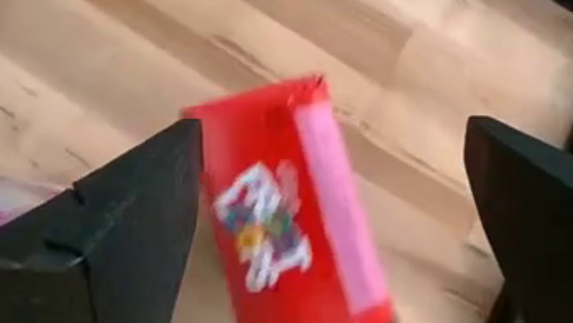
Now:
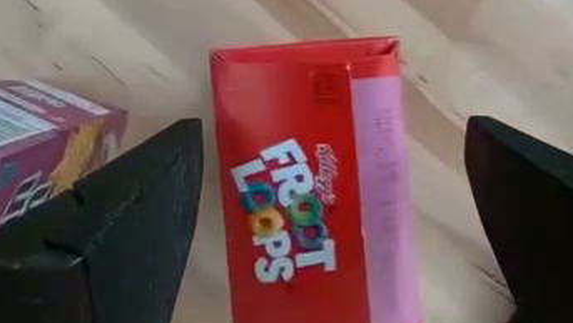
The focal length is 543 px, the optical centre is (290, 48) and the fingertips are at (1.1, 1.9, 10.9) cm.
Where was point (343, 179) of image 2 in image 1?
[303, 188]
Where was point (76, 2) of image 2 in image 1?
[46, 103]
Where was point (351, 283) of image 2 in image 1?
[326, 275]
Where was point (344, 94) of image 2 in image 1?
[292, 122]
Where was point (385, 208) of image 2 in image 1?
[341, 205]
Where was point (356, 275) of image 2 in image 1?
[328, 267]
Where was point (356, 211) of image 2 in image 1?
[318, 214]
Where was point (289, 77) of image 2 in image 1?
[246, 118]
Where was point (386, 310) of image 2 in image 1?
[360, 292]
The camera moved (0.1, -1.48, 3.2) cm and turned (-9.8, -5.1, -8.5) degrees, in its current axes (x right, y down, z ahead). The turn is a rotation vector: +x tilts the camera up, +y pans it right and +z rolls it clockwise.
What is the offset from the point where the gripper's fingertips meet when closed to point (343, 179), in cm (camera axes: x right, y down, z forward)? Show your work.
Match in image 1: (303, 188)
Lens distortion: small
With the camera's turn undone = (303, 188) rotated by (9.8, 5.1, 8.5) degrees = (337, 97)
Disparity in y = 97 - 179 = -82 px
Pixels from centre = 97 - 48 = 49 px
Depth = (focal length · move down - pixels from centre · move ahead) / disparity = (543 · (-1.48) - 49 · 3.2) / (-82) = (-803.64 - 156.8) / (-82) = -960.44 / (-82) = 11.7 cm
Right of the camera = (x - centre x) · depth / focal length = (343 - 290) · 11.7 / 543 = 1.1 cm
Down from the camera = (y - centre y) · depth / focal length = (179 - 48) · 11.7 / 543 = 2.8 cm
Offset = (right, down, depth) - fingertips = (1.1, 2.8, 11.7) - (1.1, 1.9, 10.9) = (0.0, 0.9, 0.8) cm
Is that point where the fingertips would close? maybe
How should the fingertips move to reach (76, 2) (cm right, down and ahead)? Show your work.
Match in image 1: (46, 103)
Lens distortion: small
With the camera's turn undone = (46, 103) rotated by (9.8, 5.1, 8.5) degrees = (103, -22)
Disparity in x = 103 - 76 = 27 px
Pixels from centre = 103 - 290 = -187 px
Depth = (focal length · move right - pixels from centre · move ahead) / disparity = (543 · 0.1 - (-187) · 3.2) / 27 = (54.3 - (-598.4)) / 27 = 652.7 / 27 = 24.2 cm
Right of the camera = (x - centre x) · depth / focal length = (76 - 290) · 24.2 / 543 = -9.5 cm
Down from the camera = (y - centre y) · depth / focal length = (2 - 48) · 24.2 / 543 = -2.1 cm
Offset = (right, down, depth) - fingertips = (-9.5, -2.1, 24.2) - (1.1, 1.9, 10.9) = (-10.6, -4.0, 13.3) cm
Is that point where the fingertips would close? no
